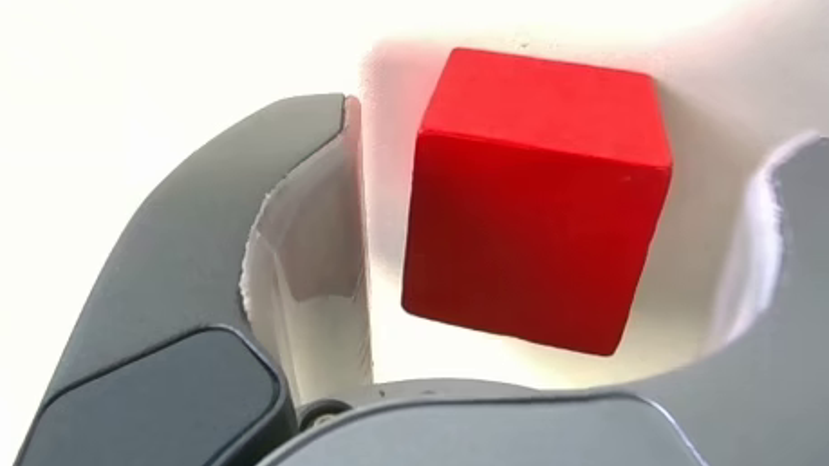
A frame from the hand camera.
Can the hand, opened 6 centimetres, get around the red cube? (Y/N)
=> Y
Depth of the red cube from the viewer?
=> Seen from the camera, the red cube lies at a depth of 11.5 centimetres.
